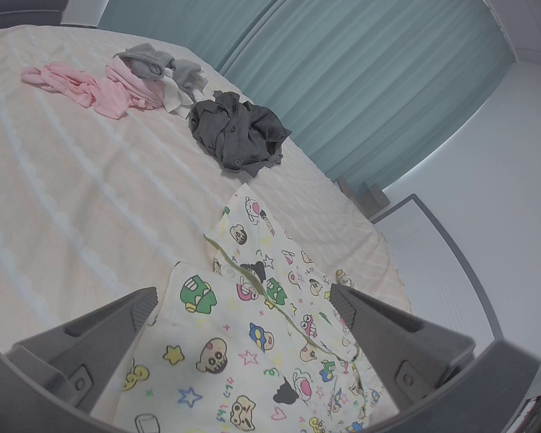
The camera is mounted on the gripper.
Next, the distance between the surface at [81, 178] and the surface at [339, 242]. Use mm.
765
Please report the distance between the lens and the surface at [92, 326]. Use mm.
43
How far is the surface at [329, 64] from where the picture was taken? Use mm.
1078
